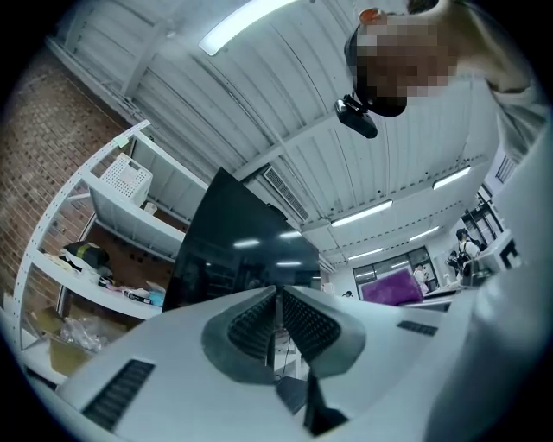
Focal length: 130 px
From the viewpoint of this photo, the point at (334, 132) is 1.393 meters away.
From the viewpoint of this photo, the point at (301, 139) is 1.320 meters away.
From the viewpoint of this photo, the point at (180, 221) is 1.203 meters away.
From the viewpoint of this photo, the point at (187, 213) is 1.139 meters away.
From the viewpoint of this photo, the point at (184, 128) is 1.295 meters away.
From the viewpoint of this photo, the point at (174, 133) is 1.320 meters away.
